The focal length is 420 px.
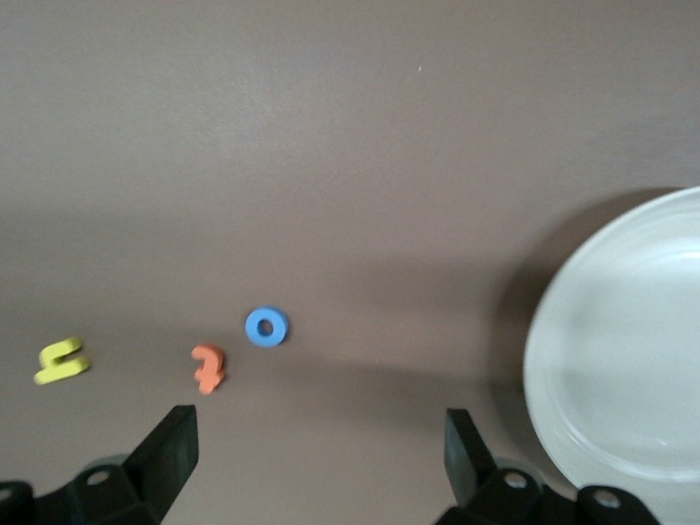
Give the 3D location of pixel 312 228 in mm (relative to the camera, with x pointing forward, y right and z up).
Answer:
(258, -25, 22)

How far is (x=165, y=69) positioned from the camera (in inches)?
9.83

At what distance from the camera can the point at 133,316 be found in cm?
27.6

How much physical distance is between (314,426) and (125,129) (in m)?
0.222

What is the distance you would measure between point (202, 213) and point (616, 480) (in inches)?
11.94

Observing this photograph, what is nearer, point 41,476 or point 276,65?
point 276,65

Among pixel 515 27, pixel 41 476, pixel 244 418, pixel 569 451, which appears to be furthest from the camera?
pixel 41 476

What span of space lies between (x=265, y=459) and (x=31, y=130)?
26.0cm

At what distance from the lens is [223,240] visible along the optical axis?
0.263 meters

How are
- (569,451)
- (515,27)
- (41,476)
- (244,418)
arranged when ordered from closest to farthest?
(515,27), (569,451), (244,418), (41,476)

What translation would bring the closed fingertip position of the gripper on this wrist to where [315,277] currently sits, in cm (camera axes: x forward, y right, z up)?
(9.9, -1.2, 5.2)

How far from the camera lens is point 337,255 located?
26.0cm

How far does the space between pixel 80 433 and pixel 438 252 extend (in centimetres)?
27.6

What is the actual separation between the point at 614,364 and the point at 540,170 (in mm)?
126

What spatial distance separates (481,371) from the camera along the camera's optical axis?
26.5 centimetres

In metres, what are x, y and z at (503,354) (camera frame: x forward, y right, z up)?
(0.262, 0.094, -0.056)

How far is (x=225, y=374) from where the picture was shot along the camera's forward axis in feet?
0.913

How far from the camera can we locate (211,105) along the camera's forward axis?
9.87 inches

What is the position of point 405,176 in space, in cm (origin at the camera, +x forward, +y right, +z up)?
(24.9, 3.1, 5.1)

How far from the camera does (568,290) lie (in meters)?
0.241

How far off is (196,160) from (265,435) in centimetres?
18.4

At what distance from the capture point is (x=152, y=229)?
0.871 feet

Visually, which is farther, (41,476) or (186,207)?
(41,476)

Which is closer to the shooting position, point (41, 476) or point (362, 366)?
point (362, 366)

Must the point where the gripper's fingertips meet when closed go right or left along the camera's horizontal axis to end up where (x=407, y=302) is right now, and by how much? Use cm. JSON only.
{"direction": "right", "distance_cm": 4.4}

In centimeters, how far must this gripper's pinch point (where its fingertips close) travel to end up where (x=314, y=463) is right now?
14.3

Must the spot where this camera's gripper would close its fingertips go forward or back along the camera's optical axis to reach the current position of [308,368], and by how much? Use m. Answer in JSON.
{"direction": "forward", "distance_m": 0.109}
